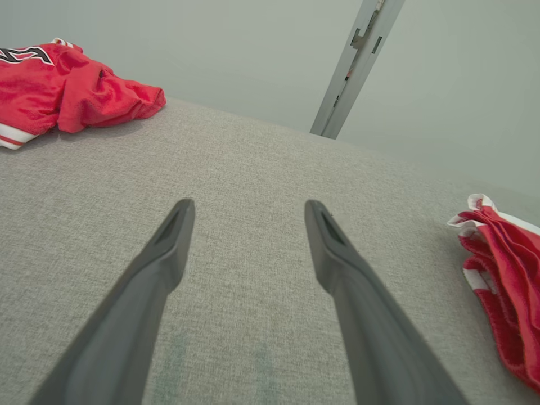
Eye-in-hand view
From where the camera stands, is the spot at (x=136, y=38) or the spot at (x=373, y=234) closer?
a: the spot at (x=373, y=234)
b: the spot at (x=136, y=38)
a: the spot at (x=373, y=234)
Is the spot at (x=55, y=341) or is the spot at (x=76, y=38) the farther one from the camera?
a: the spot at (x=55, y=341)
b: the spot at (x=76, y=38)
b: the spot at (x=76, y=38)
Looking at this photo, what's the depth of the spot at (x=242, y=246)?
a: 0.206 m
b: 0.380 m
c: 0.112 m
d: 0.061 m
a: 0.206 m
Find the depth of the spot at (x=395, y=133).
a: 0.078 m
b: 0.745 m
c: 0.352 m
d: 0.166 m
b: 0.745 m
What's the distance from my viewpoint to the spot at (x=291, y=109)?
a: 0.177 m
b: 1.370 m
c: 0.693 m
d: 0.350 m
c: 0.693 m
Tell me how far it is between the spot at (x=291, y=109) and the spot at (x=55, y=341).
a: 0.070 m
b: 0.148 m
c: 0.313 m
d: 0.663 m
d: 0.663 m
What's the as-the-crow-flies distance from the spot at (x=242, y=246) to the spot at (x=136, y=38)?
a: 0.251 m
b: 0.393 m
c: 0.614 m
c: 0.614 m
